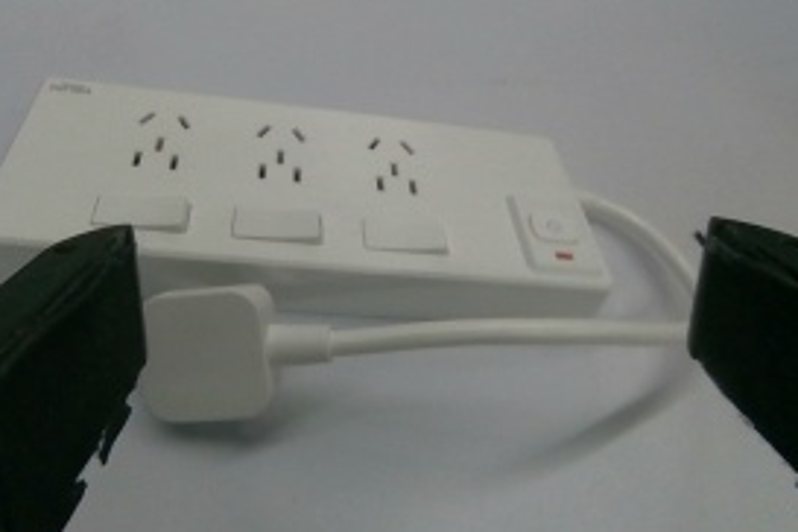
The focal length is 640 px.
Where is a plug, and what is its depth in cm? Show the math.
Position in the image: (220, 352)
Endpoints: (231, 288), (238, 420)
Apparent size = √((238 - 231)² + (420 - 288)²) = 132 px
Real size ≈ 3.6 cm
Distance = focal length · real size / apparent size = 640 · 3.6 / 132 = 17.5 cm
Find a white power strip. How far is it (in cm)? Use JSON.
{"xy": [387, 217], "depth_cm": 22.7}
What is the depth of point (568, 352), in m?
0.230
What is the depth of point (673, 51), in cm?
43.1
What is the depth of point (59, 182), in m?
0.209
